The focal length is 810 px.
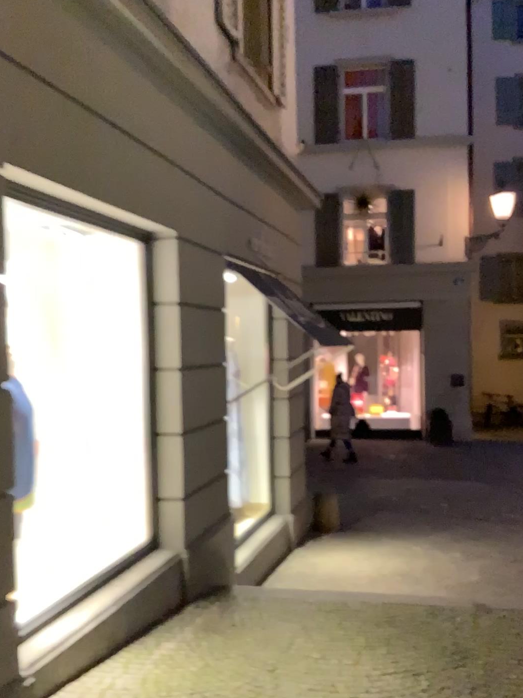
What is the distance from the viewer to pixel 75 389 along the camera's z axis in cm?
496

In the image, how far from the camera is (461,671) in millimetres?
3582

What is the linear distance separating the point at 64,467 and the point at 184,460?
0.73 m

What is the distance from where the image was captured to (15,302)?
15.8 ft

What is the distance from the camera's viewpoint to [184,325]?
5007 millimetres

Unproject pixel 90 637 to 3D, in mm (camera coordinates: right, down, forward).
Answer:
(-777, 1308, 3632)

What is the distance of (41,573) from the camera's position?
461 cm

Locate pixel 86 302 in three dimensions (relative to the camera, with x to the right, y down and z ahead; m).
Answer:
(-1.08, -0.28, 4.99)

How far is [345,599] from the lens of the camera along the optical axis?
15.6 feet

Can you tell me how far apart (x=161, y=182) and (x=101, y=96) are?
833 mm

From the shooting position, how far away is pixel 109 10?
3748 millimetres

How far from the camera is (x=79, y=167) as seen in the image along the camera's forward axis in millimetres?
3599

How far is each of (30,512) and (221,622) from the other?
131cm

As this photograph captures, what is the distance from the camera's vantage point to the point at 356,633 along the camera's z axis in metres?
4.14

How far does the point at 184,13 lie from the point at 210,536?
313 centimetres

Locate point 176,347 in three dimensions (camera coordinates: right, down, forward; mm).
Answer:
(-522, -5, 4960)
